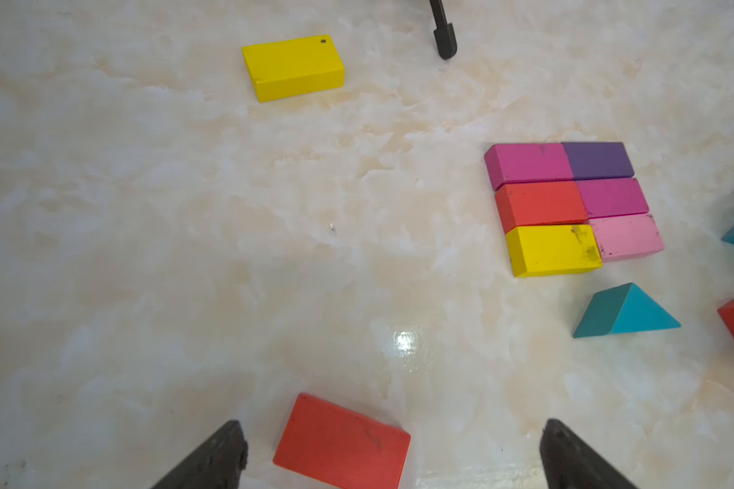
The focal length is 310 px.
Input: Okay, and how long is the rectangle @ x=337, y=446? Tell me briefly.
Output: Judging from the image, the rectangle @ x=337, y=446 is about 5.9 cm long.
